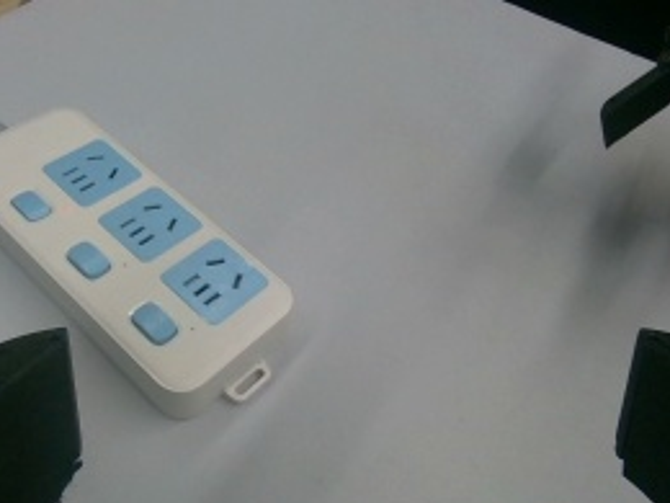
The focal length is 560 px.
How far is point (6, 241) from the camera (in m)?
0.25
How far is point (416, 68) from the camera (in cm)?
40.1
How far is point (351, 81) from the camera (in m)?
0.38
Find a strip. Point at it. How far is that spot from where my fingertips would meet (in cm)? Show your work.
Where the fingertips would meet: at (347, 341), depth ≈ 11.2 cm
Strip: at (124, 254), depth ≈ 23.8 cm
Forward = object depth − fingertip depth = 23.8 − 11.2 = 12.6 cm
Right of the fingertips ≈ -8.3 cm
Down from the fingertips ≈ -3.0 cm
Distance = √(forward² + right² + down²) = √(12.6² + (-8.3)² + (-3.0)²) = 15.4 cm
